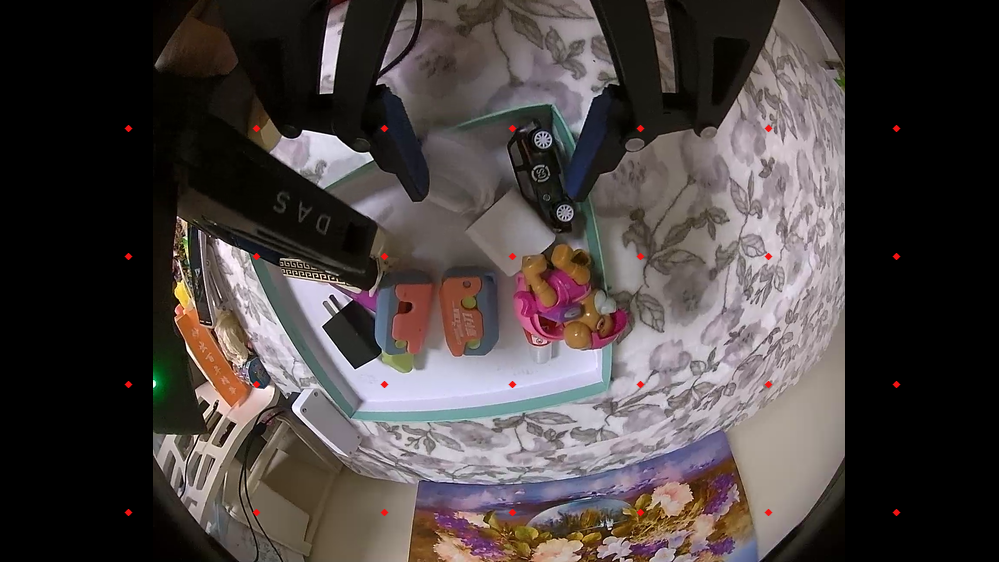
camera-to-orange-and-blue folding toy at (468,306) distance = 0.19 m
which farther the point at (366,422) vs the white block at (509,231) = The point at (366,422)
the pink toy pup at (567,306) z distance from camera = 0.14 m
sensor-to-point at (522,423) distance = 0.27 m
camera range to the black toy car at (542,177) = 0.14 m
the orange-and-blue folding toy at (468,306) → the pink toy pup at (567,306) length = 0.08 m
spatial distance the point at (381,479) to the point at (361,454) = 0.12 m
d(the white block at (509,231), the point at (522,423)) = 0.23 m
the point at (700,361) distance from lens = 0.23 m
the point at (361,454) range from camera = 0.34 m
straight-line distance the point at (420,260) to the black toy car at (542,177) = 0.11 m
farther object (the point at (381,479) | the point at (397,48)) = The point at (381,479)
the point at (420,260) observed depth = 0.20 m
